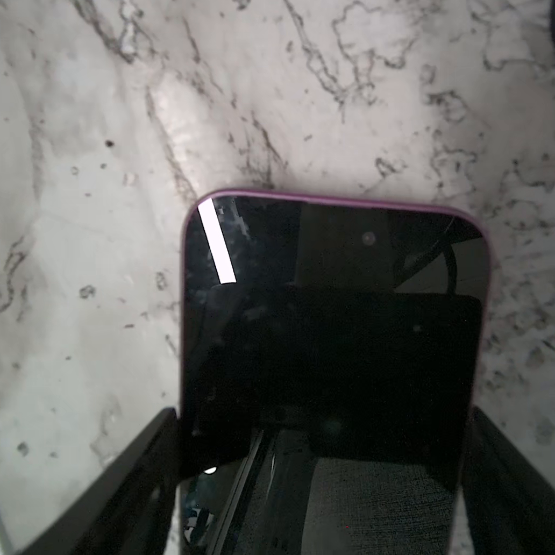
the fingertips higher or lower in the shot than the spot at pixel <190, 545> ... Higher.
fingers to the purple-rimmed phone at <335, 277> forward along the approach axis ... 10 millimetres.
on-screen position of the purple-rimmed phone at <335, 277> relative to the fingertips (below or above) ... Above.
